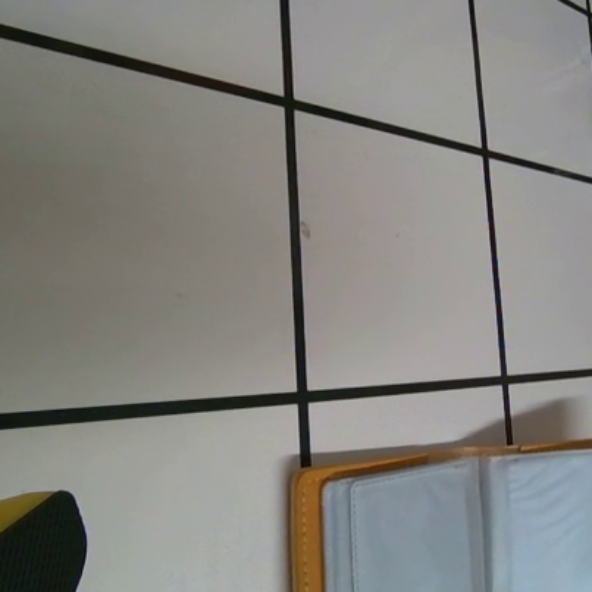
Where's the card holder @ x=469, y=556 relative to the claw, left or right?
Right
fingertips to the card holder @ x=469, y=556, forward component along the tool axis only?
78 millimetres
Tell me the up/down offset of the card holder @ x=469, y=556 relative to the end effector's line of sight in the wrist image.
Down: 99 millimetres
